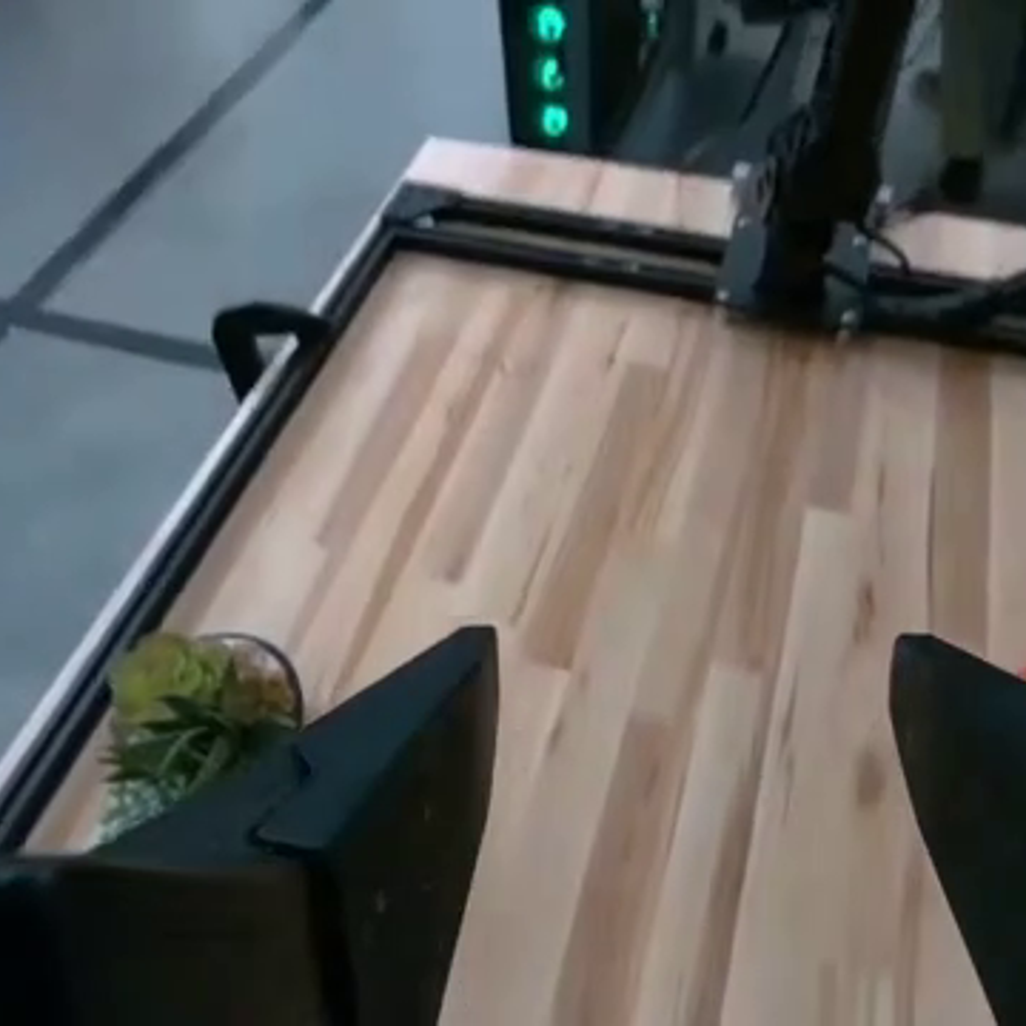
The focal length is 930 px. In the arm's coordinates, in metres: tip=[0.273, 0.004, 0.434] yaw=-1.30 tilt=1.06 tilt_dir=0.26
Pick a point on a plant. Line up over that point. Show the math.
Plant: pixel (195, 708)
Where the gripper would land: below the image
Gap right in the image ~ -0.224 m
Gap up in the image ~ 0.179 m
Image right, in the arm's axes = (cos(yaw), sin(yaw)) = (cos(-1.30), sin(-1.30)) = (0.267, -0.964)
Image up, in the arm's axes = (-sin(yaw), cos(yaw)) = (0.964, 0.267)
Move = gap right * image right + gap up * image up = -0.224 * (0.267, -0.964) + 0.179 * (0.964, 0.267) = (0.113, 0.264) m
Target = tip + move = (0.273, 0.004) + (0.113, 0.264) = (0.386, 0.268) m
Distance to move = sqrt(0.113**2 + 0.264**2) = 0.287 m
Lined up already (within 0.02 m)? 0.287 >= 0.02, so no
